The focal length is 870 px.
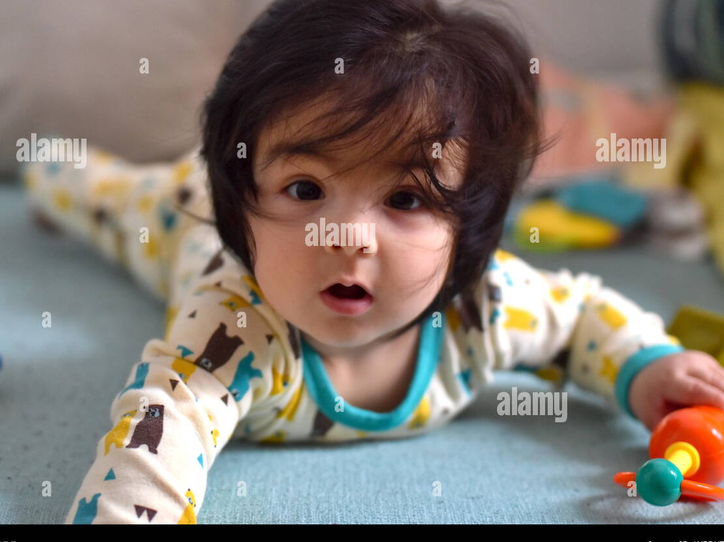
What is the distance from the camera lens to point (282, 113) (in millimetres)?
599

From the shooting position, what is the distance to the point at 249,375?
646 mm

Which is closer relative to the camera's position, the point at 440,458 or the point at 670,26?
the point at 440,458

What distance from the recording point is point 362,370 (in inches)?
28.6

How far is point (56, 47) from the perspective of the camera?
4.28 feet

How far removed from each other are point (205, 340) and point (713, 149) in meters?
0.98

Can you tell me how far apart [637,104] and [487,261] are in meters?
0.90

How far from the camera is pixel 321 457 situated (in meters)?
0.70

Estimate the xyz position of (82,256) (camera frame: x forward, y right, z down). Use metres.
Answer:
(1.15, -0.37, -0.02)

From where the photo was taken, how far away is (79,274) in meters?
1.08

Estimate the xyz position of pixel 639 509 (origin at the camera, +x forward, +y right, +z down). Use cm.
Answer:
(62, 20, 17)

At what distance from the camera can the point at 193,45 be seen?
4.55 feet

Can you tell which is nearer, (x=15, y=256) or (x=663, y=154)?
(x=15, y=256)

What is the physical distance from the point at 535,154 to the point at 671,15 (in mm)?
914

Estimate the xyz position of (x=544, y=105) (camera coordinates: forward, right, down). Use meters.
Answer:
(1.43, 0.30, -0.27)

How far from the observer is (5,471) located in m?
0.63

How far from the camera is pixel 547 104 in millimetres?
1447

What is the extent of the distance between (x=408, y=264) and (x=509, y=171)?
0.42 feet

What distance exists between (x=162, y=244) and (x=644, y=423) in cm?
55

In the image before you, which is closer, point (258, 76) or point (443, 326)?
point (258, 76)
